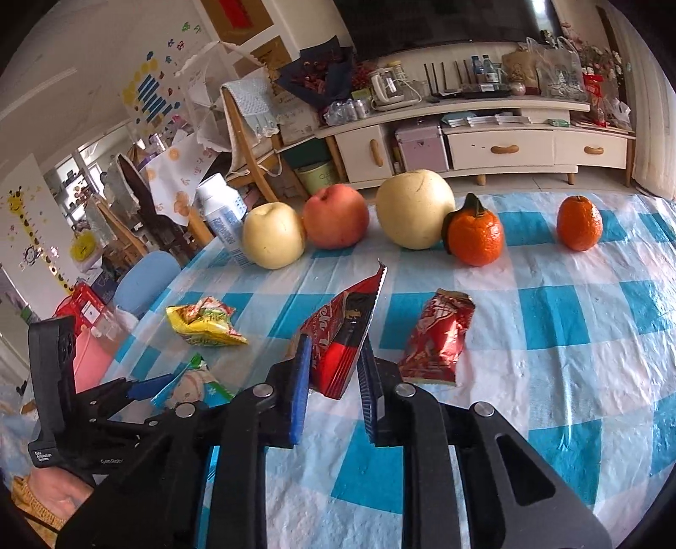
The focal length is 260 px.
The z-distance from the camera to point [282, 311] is 258 millimetres.
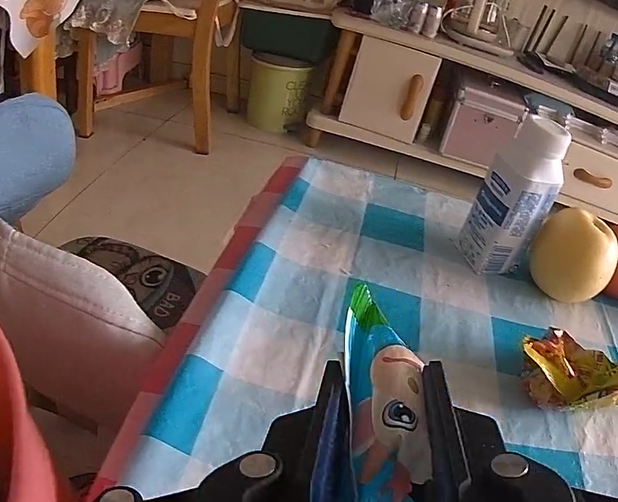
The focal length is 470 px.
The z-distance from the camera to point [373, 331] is 128 millimetres.
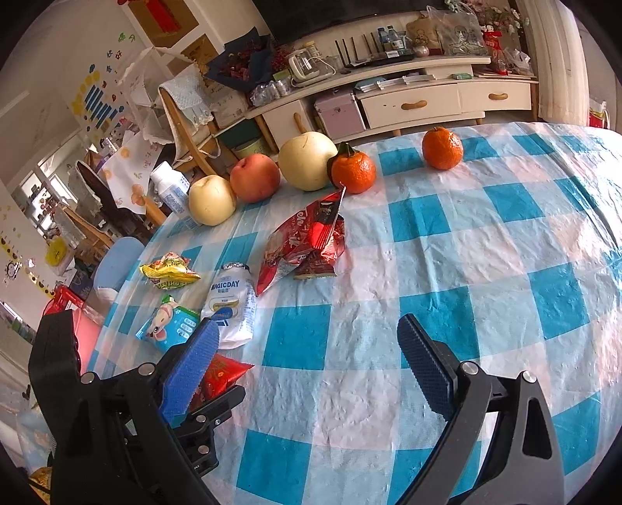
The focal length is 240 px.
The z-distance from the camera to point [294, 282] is 226 millimetres.
